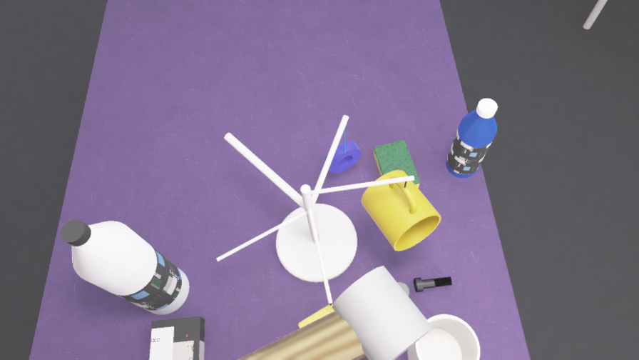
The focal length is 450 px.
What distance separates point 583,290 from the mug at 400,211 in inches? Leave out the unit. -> 42.6
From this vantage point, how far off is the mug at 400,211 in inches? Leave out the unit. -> 24.9
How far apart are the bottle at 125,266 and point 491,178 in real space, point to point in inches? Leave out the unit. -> 51.8
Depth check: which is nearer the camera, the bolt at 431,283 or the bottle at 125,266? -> bottle
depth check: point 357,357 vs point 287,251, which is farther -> point 287,251
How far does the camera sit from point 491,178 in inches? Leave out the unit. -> 62.6
